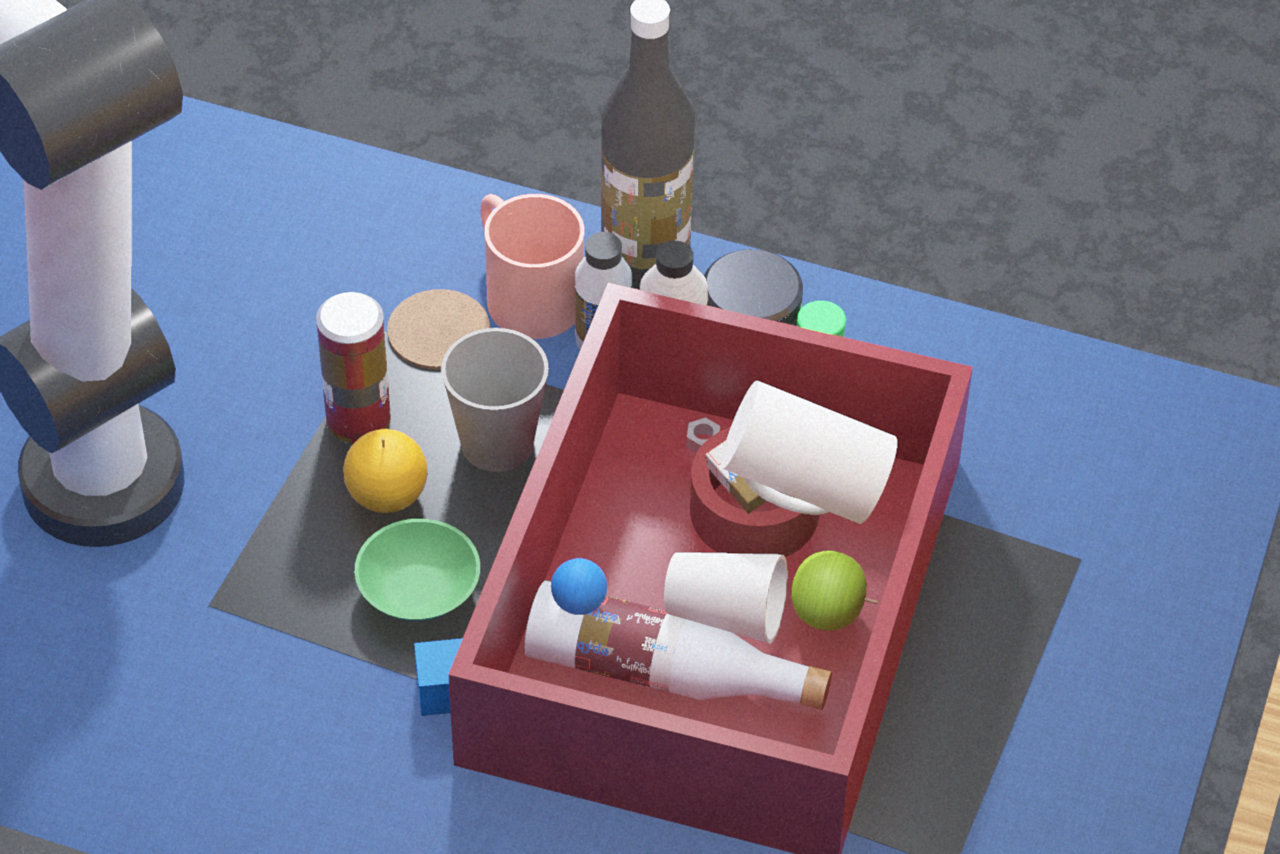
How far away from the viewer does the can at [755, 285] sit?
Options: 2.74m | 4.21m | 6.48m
2.74m
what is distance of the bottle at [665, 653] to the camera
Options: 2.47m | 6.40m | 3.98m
2.47m
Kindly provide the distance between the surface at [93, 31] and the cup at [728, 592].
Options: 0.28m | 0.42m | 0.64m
0.64m
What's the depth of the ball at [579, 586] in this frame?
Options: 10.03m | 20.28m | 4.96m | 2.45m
2.45m
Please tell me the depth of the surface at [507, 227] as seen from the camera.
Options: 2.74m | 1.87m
2.74m
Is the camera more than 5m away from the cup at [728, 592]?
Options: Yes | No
No
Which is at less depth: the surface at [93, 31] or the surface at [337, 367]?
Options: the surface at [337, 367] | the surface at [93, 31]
the surface at [93, 31]
